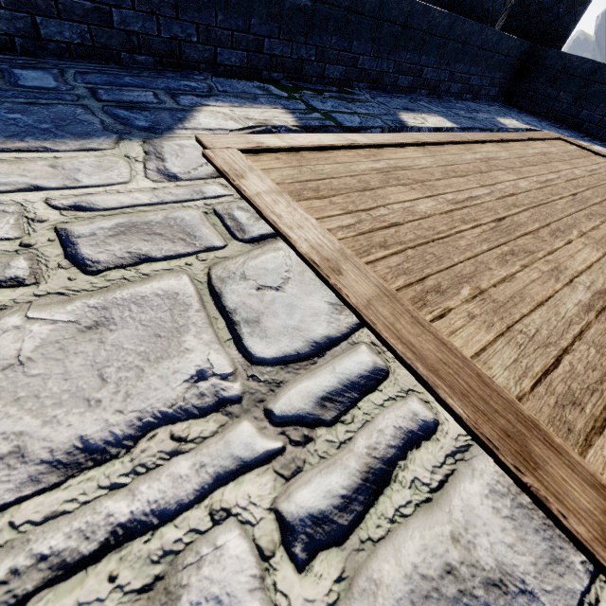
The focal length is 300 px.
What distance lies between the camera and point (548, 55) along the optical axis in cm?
595

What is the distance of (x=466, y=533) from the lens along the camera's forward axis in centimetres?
69

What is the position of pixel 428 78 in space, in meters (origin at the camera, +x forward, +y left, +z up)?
(5.04, -2.09, 3.74)

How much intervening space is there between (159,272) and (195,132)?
1407 mm

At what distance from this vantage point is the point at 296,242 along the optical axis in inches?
50.8

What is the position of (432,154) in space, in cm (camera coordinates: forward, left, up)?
(281, -120, 137)

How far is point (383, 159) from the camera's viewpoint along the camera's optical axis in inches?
94.7

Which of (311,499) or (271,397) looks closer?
(311,499)

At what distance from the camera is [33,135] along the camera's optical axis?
1535 mm

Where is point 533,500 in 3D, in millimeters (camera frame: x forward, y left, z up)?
(764, -581, -498)

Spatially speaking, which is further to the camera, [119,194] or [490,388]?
[119,194]

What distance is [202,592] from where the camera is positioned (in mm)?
539

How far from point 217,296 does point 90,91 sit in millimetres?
2187

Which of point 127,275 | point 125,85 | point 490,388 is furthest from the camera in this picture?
point 125,85

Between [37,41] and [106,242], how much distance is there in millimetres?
2666

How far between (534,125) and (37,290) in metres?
7.35

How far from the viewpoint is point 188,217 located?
4.33ft

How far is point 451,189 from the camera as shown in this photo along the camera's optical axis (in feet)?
7.39

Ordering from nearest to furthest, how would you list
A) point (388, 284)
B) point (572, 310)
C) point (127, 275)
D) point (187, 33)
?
point (127, 275) → point (388, 284) → point (572, 310) → point (187, 33)

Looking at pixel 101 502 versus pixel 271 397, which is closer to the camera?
pixel 101 502

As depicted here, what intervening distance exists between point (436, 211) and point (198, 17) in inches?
117

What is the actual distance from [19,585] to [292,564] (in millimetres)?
458

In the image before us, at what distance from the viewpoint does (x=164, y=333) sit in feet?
2.92
